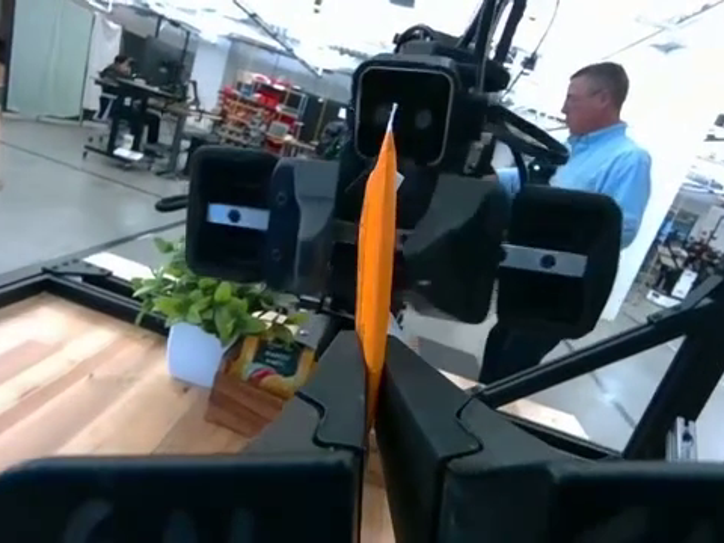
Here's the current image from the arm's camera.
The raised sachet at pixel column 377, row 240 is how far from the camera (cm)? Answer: 9.3
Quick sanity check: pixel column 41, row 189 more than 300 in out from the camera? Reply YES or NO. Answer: NO
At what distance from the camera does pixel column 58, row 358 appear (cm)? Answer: 45.7
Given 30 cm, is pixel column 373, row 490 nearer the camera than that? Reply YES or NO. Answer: NO
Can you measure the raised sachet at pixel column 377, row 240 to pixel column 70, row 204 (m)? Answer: 4.387
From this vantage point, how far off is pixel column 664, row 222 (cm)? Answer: 466.0
